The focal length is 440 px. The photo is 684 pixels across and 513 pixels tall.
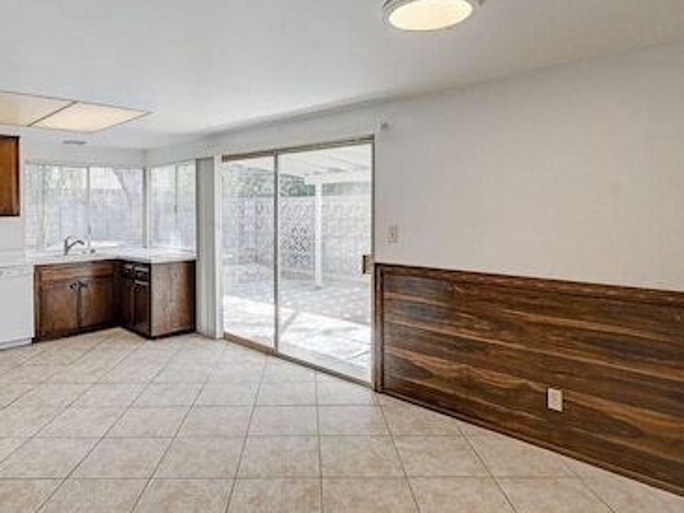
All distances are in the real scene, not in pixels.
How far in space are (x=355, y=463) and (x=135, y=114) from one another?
313cm

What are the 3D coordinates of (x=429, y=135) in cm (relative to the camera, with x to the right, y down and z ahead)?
(62, -90, 325)

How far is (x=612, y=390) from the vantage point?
2724 millimetres

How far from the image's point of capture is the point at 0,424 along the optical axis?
2885 millimetres

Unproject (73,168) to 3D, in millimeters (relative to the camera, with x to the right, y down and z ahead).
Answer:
(-3527, -1154, 5334)

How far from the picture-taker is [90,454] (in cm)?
261

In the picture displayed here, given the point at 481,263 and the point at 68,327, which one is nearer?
the point at 481,263

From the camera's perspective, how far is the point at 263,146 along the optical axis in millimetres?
4241

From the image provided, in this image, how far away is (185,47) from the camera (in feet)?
6.97

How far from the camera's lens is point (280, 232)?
14.7ft

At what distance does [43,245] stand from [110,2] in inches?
183

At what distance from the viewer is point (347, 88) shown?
3.00m

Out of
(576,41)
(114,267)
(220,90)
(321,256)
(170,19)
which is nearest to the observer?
(170,19)

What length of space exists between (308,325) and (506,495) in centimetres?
280

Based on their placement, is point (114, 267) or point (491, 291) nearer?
point (491, 291)

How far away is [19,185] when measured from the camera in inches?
182

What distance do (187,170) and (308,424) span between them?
11.8 ft

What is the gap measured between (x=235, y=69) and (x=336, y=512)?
7.94ft

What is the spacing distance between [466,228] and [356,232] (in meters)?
1.13

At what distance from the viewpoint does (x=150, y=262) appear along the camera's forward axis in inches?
184

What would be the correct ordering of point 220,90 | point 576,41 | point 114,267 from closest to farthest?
point 576,41 < point 220,90 < point 114,267

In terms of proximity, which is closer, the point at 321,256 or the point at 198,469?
the point at 198,469

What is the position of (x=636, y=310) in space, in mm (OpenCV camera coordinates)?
(1546, 264, 2618)
